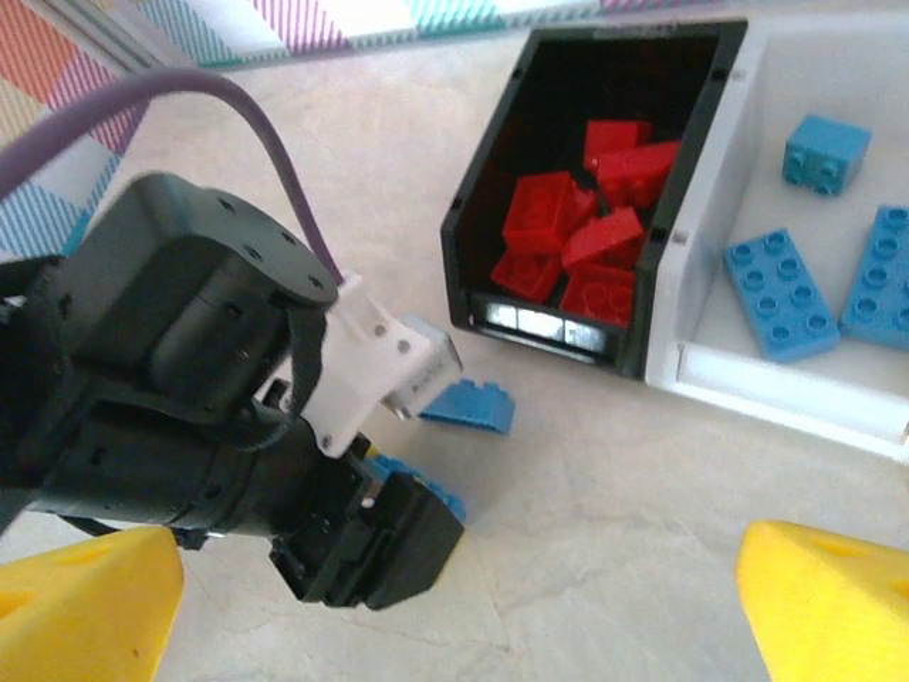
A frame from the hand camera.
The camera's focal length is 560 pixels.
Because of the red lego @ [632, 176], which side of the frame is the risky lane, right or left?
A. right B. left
A.
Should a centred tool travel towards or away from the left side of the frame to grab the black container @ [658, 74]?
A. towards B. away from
B.
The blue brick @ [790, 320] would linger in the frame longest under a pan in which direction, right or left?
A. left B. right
B.
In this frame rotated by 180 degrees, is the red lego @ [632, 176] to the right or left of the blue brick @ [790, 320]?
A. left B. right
B.
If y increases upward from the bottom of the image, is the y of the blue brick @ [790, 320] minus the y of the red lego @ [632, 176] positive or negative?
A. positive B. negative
B.
